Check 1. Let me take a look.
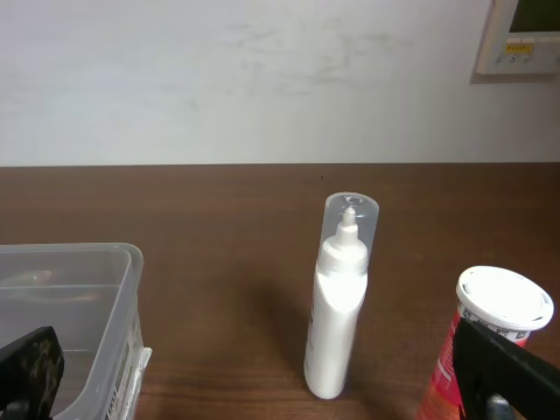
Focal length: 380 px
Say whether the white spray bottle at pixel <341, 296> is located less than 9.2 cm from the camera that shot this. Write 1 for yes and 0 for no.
0
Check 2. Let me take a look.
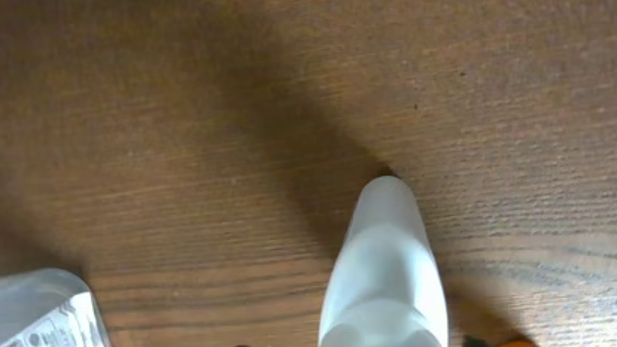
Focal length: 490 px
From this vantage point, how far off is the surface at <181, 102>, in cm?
about 21 cm
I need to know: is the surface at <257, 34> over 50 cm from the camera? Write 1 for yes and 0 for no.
0
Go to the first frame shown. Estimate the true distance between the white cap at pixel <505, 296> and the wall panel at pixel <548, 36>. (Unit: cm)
about 54 cm
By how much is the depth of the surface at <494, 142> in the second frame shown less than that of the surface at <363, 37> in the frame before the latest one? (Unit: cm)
34 cm
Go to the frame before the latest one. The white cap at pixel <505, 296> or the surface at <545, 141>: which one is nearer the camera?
the white cap at pixel <505, 296>
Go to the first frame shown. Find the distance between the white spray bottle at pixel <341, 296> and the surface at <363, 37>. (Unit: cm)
about 43 cm
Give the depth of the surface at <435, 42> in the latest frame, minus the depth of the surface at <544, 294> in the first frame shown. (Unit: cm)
3 cm
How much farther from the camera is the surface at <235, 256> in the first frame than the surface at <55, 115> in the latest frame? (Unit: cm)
18 cm
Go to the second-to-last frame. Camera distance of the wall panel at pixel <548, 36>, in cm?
about 55 cm
